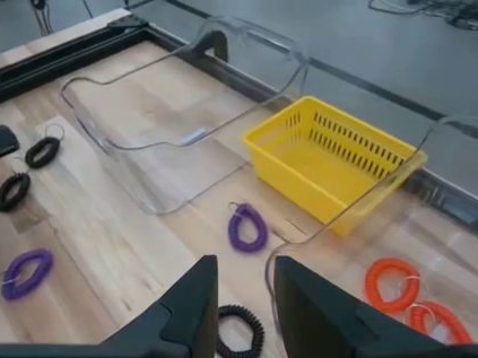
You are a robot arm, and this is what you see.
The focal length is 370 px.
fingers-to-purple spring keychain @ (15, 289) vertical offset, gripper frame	Down by 15 cm
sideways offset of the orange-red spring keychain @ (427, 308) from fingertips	Right by 17 cm
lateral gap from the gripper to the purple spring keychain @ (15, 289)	Left by 20 cm
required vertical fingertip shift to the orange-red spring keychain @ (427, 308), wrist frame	Down by 13 cm
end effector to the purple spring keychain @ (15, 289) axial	21 cm
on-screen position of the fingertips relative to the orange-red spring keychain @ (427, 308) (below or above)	Above
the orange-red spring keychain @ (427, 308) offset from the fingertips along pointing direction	16 cm
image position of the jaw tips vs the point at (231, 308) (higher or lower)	Higher
